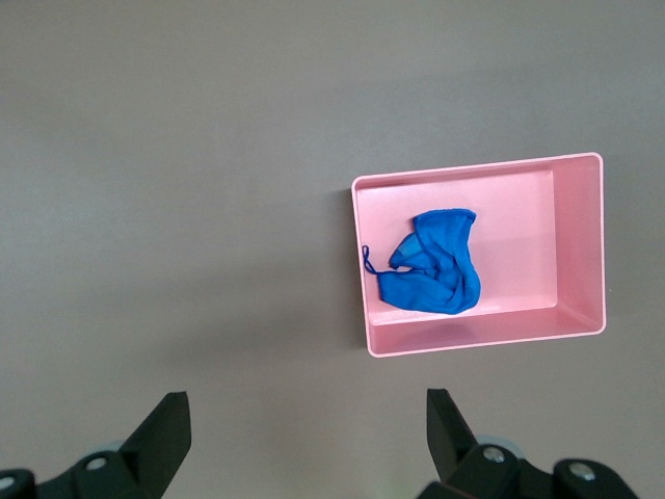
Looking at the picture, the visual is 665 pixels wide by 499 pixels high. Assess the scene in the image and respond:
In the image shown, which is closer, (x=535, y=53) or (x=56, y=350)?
(x=535, y=53)

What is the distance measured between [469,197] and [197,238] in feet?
1.39

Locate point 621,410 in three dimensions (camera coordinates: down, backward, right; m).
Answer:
(0.263, -0.658, 0.474)

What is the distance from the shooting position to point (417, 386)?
0.66 m

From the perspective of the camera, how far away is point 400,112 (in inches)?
23.52

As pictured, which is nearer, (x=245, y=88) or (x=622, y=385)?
(x=245, y=88)

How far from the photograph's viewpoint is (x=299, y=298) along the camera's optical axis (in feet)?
2.09

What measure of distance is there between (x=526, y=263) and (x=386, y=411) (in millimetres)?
327

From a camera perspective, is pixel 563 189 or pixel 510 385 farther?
pixel 510 385

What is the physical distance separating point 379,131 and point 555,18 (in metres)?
0.30

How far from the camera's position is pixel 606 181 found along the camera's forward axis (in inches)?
23.94

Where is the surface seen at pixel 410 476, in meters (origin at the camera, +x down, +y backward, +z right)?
(0.382, -0.677, 0.129)

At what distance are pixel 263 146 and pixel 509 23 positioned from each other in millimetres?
402

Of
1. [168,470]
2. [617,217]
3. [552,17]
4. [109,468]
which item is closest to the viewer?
[109,468]

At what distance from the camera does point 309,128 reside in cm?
60.1

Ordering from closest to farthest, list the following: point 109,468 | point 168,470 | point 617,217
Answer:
point 109,468 < point 168,470 < point 617,217

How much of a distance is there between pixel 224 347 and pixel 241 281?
0.374ft

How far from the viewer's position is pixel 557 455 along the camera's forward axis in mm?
670

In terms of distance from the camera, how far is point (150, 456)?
119 mm

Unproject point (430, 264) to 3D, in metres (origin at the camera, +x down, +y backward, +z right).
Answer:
(0.020, -0.611, 0.145)

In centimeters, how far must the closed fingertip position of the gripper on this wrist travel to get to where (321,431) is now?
55.8

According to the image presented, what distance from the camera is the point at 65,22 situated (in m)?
0.58

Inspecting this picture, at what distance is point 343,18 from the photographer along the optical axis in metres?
0.58

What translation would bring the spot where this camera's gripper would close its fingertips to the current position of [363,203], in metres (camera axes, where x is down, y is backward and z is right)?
(-0.133, -0.452, 0.054)

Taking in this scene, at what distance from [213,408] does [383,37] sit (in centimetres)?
63.7

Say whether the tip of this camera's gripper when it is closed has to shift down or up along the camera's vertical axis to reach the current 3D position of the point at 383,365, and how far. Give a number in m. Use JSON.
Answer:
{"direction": "down", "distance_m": 0.125}

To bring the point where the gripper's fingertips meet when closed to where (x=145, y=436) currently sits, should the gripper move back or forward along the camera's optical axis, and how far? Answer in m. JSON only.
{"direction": "back", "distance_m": 0.046}
